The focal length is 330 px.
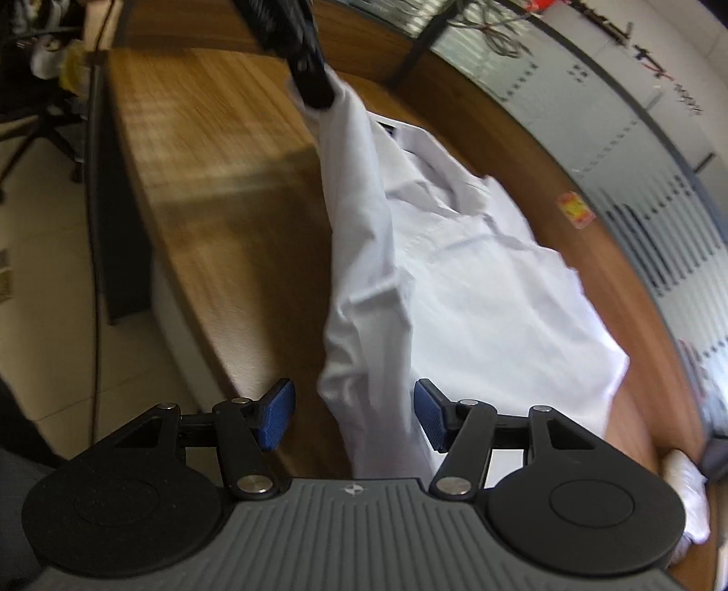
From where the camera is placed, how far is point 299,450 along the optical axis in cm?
15.5

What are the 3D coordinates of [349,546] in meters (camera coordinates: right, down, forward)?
(0.000, 0.036, 0.041)

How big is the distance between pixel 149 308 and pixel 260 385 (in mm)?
865

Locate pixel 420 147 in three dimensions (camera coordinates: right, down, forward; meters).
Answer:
(0.090, -0.208, 0.410)

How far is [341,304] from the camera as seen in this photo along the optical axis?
5.61 inches

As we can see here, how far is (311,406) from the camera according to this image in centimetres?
17.2

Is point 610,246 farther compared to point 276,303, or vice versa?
point 610,246

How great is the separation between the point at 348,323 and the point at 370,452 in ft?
0.180

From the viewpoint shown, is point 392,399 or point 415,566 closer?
point 415,566

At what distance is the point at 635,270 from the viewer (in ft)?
1.369

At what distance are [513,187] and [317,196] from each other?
0.434 metres

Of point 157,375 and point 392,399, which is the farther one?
point 157,375

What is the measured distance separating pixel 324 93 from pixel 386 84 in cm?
57.9

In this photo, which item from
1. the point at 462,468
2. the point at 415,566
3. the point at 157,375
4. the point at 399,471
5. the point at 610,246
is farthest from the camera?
the point at 157,375

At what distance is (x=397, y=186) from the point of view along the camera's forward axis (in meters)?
0.277

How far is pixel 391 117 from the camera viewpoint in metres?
0.502

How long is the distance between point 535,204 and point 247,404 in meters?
0.590

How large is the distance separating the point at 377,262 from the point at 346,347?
5.2 centimetres

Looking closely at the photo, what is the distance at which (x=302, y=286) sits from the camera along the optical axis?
0.211m

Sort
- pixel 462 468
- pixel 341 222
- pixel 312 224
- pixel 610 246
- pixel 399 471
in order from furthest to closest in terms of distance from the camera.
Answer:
pixel 610 246
pixel 312 224
pixel 341 222
pixel 399 471
pixel 462 468

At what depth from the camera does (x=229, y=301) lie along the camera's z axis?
0.177 meters

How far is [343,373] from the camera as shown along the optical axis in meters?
0.134

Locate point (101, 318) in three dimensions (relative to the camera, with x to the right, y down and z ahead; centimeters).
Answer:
(-69.8, 3.9, 75.6)
